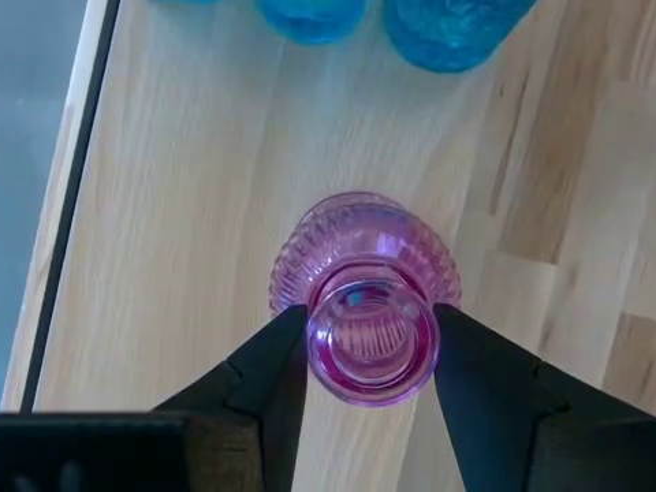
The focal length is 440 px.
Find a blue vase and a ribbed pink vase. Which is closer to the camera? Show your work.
Blue vase: at (315, 21), depth ~ 20.6 cm
Ribbed pink vase: at (364, 264), depth ~ 10.4 cm
Comparison: 10.4 < 20.6
Answer: ribbed pink vase
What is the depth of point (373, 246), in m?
0.11
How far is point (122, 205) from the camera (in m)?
0.22
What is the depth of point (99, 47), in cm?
21.6
